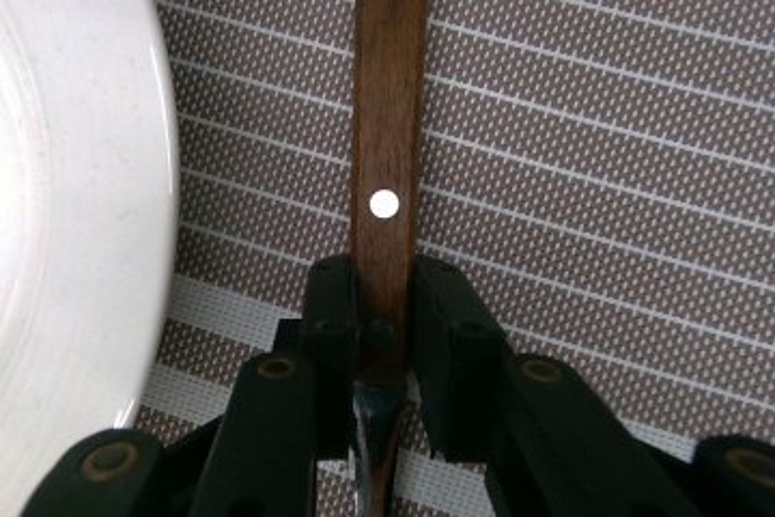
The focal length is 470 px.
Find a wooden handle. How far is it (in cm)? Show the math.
Location: (384, 59)
Edge pixels: (351, 190), (416, 192)
Apparent size = √((416 − 351)² + (192 − 190)²) = 65 px
Real size ≈ 1.2 cm
Distance = focal length × real size ÷ apparent size = 470 × 1.2 ÷ 65 = 8.7 cm
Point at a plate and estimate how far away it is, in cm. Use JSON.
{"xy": [54, 365], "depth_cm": 9.3}
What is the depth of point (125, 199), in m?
0.086
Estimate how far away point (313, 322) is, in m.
0.072
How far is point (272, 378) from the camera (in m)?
0.065
